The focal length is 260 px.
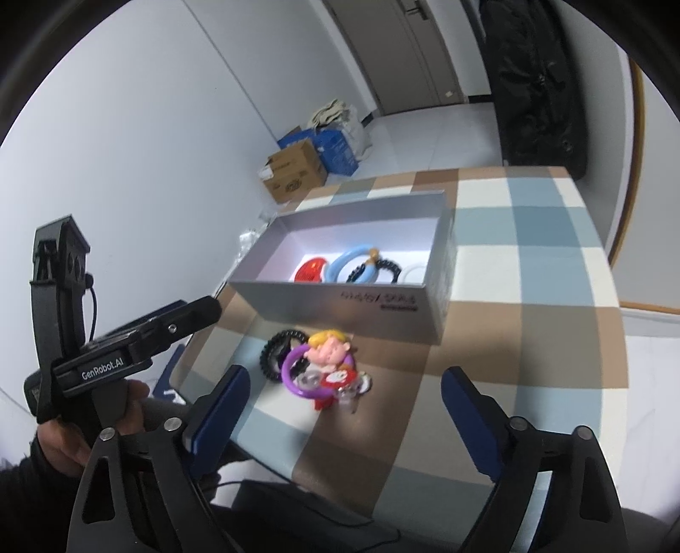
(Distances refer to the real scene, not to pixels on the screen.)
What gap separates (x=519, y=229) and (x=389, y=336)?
0.522 feet

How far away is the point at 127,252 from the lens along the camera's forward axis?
694mm

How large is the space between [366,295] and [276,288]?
76mm

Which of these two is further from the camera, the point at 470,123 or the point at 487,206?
the point at 470,123

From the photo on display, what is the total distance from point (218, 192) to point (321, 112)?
0.766m

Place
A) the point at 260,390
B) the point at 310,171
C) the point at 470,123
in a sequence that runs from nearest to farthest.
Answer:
the point at 260,390 → the point at 310,171 → the point at 470,123

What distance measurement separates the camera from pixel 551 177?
21.8 centimetres

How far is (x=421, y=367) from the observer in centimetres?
16.6

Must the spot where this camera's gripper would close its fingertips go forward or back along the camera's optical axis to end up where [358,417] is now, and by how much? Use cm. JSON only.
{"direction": "forward", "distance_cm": 3.2}

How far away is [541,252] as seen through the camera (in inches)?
6.85

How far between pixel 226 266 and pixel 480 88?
2399 mm

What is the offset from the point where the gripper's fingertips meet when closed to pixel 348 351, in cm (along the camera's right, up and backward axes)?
(0.0, -0.6, -6.9)

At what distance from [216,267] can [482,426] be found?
1172mm

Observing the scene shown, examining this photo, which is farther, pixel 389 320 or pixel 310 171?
pixel 310 171

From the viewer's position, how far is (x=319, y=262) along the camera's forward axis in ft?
0.901

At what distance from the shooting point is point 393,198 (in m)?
0.200

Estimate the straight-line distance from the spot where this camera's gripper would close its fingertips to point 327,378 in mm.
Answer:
37

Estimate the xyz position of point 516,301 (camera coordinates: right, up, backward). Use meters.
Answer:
(0.124, -0.004, -0.162)

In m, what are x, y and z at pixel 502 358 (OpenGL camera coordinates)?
(0.100, -0.040, -0.144)

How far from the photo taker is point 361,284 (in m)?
0.149

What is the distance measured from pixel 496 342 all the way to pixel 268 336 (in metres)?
0.201

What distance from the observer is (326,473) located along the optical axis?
0.465ft

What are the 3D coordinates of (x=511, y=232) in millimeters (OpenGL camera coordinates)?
(152, 59, -202)

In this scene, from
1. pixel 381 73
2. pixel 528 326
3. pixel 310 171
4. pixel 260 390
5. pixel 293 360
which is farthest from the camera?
pixel 381 73

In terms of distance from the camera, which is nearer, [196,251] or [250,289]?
[250,289]

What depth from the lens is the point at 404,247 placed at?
0.237m

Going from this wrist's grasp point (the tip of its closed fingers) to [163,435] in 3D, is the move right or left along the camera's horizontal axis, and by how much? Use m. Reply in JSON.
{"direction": "left", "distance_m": 0.057}
